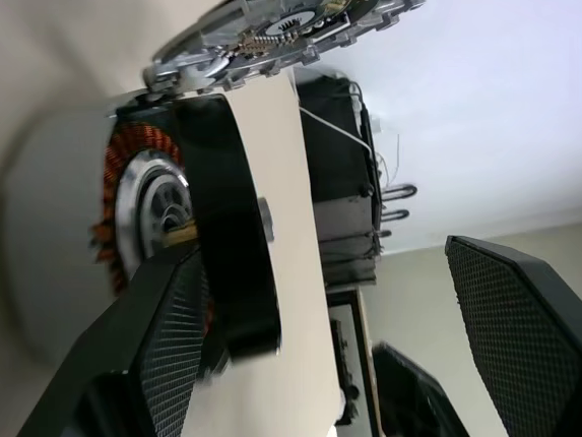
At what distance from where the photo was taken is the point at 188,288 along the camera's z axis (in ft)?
0.28

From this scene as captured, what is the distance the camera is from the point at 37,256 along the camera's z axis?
93 mm

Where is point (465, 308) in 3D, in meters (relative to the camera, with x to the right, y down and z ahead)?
(0.042, 0.022, 0.096)

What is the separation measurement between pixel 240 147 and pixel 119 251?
0.04 meters

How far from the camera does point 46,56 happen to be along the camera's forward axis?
0.12 metres

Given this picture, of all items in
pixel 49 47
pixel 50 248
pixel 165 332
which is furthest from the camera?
pixel 49 47

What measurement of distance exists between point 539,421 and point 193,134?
0.302ft

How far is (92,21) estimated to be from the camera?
0.14m

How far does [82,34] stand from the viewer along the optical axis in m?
0.14

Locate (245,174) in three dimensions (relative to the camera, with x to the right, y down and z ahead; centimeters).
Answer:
(-1.1, -1.1, 9.6)

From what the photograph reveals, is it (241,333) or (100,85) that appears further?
(100,85)

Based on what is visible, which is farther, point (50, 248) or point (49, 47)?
point (49, 47)

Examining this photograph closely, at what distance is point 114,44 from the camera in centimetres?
15.6

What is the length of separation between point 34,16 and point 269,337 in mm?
114

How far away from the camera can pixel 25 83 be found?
0.11 metres

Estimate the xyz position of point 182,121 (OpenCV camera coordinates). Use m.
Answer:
(-0.028, -0.025, 0.102)

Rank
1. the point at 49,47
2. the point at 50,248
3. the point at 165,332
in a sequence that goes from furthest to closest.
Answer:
the point at 49,47 > the point at 50,248 > the point at 165,332

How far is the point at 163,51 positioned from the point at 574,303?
9.5cm

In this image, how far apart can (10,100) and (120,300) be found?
0.233 feet

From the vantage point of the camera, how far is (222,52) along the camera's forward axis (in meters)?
0.11

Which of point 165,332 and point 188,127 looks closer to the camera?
point 165,332

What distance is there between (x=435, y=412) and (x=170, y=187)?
5.21 inches

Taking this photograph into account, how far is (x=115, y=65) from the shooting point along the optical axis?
0.15 metres
